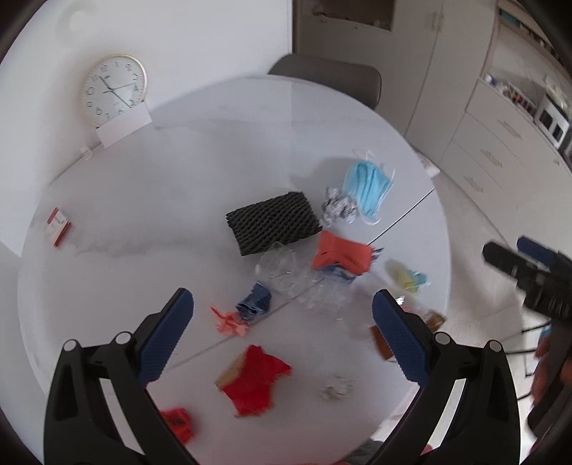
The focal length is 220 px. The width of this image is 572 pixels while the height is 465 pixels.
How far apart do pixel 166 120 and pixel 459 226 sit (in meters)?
1.81

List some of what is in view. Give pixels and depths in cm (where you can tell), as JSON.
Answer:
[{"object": "wall clock", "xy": [113, 89]}, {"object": "blue face mask", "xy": [368, 191], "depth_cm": 35.0}, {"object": "crumpled blue wrapper", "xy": [255, 304], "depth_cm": 26.3}, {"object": "crumpled silver-white ball", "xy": [338, 211], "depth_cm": 32.4}, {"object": "torn red wrapper", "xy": [256, 385], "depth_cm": 21.0}, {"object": "orange folded paper", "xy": [341, 250], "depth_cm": 24.8}]

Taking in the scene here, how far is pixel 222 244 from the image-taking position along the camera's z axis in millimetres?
337

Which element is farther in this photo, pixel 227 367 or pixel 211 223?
pixel 211 223

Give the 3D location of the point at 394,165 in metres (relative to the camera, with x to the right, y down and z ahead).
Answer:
(0.251, -0.152, 0.434)

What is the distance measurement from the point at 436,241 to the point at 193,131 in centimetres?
62.4

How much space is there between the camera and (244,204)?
376 millimetres

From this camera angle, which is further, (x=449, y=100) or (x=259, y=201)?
(x=449, y=100)

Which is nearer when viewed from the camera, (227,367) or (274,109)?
(227,367)

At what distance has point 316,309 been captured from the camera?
0.934 feet

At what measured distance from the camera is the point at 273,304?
289mm

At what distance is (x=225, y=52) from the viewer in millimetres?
596

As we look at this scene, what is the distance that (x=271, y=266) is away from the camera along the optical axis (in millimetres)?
256

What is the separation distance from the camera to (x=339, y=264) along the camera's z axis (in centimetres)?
24.6

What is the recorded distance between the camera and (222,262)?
32.1 cm

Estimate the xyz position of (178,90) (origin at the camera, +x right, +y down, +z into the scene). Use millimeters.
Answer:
(-375, -520, 612)

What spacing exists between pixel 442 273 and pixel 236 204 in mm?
385

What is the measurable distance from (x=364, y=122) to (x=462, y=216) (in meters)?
1.38
